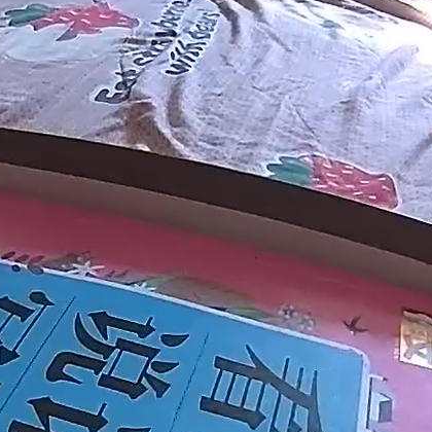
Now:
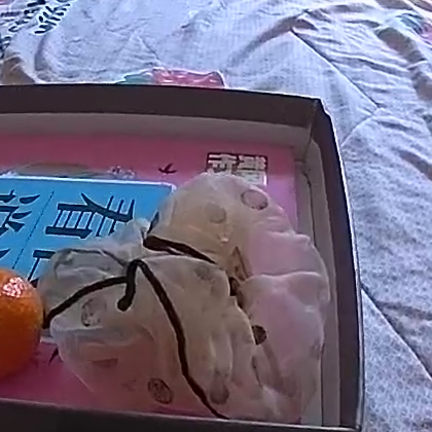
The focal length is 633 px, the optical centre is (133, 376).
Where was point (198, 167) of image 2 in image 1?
[390, 332]
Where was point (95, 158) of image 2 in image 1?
[260, 286]
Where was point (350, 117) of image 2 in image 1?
out of view
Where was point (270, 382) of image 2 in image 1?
out of view
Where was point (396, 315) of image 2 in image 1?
out of view
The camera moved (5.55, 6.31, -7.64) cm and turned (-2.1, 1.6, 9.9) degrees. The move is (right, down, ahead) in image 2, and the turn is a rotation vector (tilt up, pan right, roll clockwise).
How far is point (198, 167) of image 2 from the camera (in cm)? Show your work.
Same point in image 1: (390, 332)
Lens distortion: too large to triangulate
Estimated depth ≈ 30.8 cm
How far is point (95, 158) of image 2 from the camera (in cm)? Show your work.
Same point in image 1: (260, 286)
Lens distortion: too large to triangulate
Estimated depth ≈ 31.9 cm
